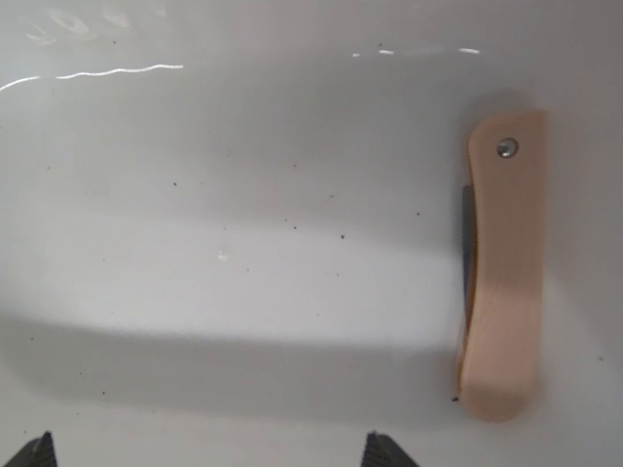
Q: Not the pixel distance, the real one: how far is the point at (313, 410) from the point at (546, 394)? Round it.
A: About 0.08 m
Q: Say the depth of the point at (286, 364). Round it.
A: About 0.16 m
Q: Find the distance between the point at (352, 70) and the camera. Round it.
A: About 0.15 m
